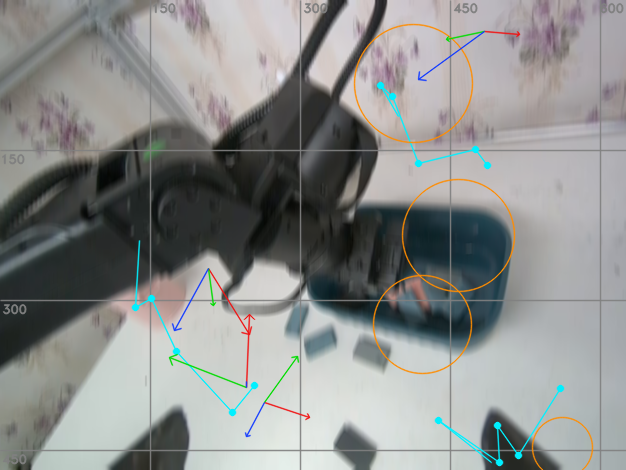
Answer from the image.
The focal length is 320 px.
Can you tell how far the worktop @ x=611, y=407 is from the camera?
Approximately 28 cm.
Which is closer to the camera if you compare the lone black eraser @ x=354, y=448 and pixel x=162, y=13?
The nearer one is the lone black eraser @ x=354, y=448.
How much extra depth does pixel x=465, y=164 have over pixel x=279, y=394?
The gap is 9 cm.
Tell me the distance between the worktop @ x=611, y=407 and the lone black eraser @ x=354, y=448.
I'd say 25 cm.
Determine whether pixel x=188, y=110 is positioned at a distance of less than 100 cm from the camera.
yes
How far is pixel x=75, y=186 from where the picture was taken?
It's 19 cm away.
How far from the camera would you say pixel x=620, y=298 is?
It's 33 cm away.
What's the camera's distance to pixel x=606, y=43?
41 cm, roughly.
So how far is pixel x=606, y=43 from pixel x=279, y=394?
It comes to 62 cm.
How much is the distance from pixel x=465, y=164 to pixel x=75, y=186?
Just about 52 cm.
